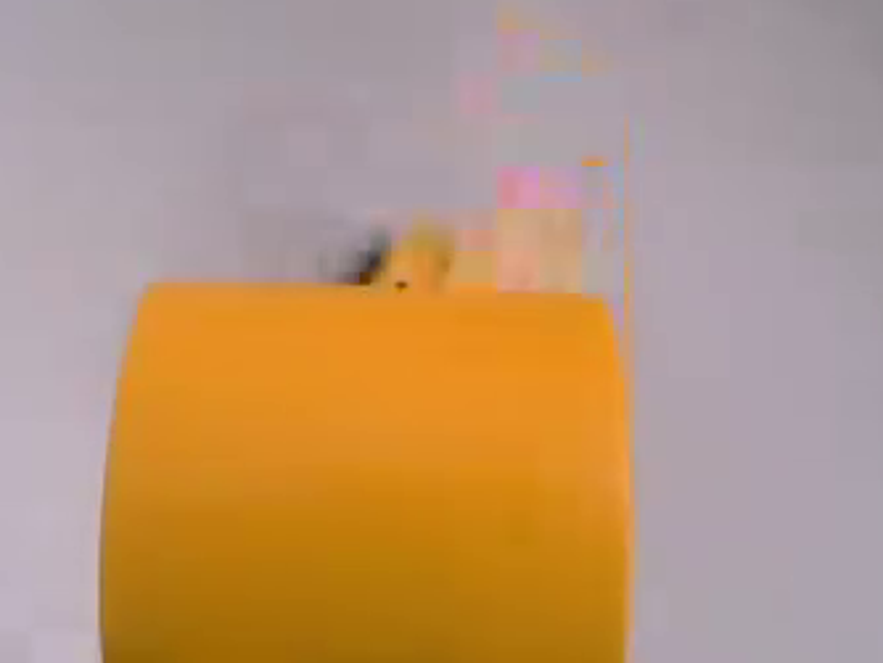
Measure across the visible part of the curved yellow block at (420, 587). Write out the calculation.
True span ≈ 3.4 cm
Endpoints: (101, 587), (630, 587)
Span in the image = 630 - 101 = 529 px
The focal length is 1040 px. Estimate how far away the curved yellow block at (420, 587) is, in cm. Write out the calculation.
Distance from the camera = focal length * true span / span in the image = 1040 * 3.4 / 529 = 6.7 cm
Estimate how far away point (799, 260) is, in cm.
31.2
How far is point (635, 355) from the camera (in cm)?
27.1
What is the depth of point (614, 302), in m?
0.276
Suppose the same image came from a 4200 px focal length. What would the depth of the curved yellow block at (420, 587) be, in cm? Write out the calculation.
Distance from the camera = focal length * true span / span in the image = 4200 * 3.4 / 529 = 27.0 cm
